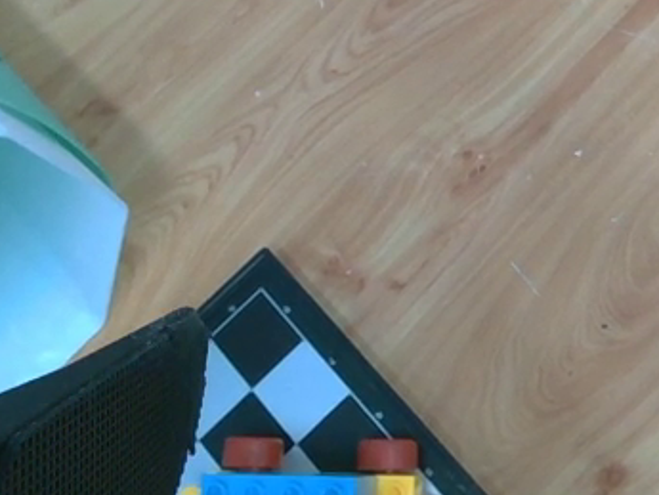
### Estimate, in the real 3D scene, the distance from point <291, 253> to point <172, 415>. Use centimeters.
About 31.0 centimeters, straight-line.

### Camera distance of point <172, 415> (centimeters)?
It's 13.9 centimeters away.

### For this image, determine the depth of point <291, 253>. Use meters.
About 0.448 meters from the camera.

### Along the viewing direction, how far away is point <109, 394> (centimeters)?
11.5 centimeters from the camera.

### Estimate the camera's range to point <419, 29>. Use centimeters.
Maybe 45.6 centimeters.

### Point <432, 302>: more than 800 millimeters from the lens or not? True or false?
False

